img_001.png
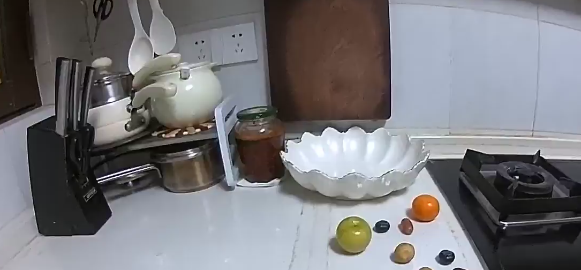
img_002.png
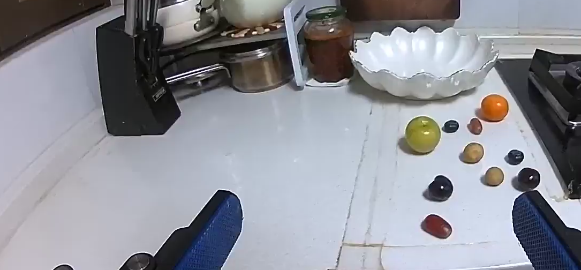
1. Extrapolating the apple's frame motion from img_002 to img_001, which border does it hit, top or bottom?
bottom
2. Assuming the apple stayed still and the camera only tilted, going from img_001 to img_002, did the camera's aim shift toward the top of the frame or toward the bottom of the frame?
toward the bottom of the frame
